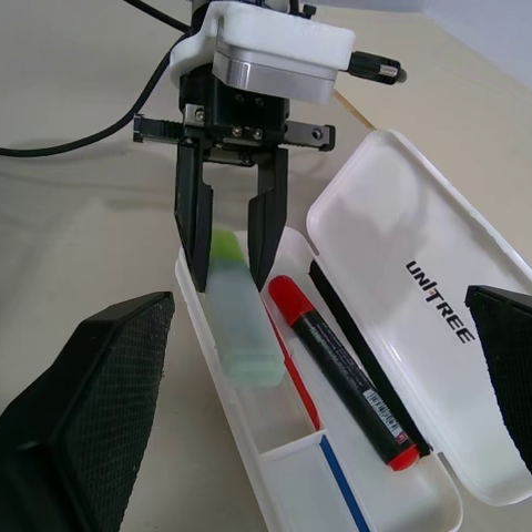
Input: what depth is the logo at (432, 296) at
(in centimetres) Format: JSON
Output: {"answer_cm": 22.9}
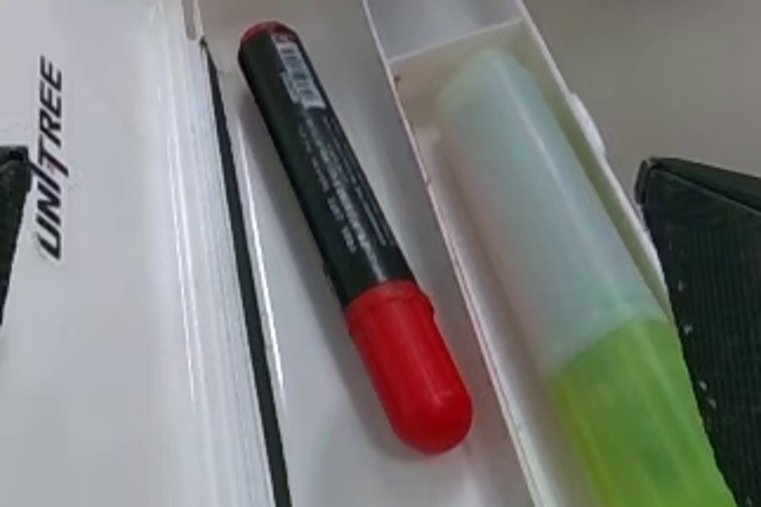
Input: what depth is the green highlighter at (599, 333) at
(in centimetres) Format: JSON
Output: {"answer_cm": 17.3}
